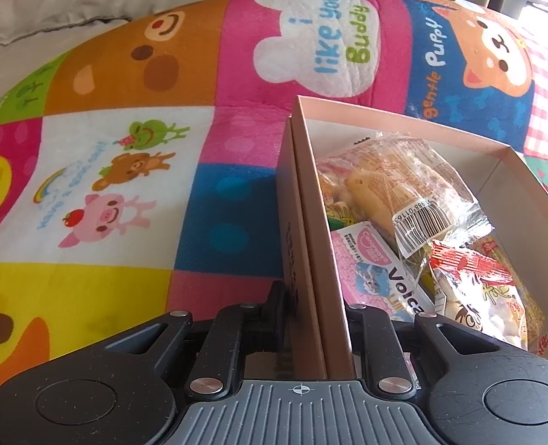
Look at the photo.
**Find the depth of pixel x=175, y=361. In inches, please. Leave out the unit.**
2.9

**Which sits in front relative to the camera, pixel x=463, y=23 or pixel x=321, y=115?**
pixel x=321, y=115

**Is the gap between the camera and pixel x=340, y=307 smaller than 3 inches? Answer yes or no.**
No.

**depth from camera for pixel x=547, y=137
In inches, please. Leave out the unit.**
12.6

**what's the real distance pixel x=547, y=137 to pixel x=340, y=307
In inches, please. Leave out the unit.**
18.1

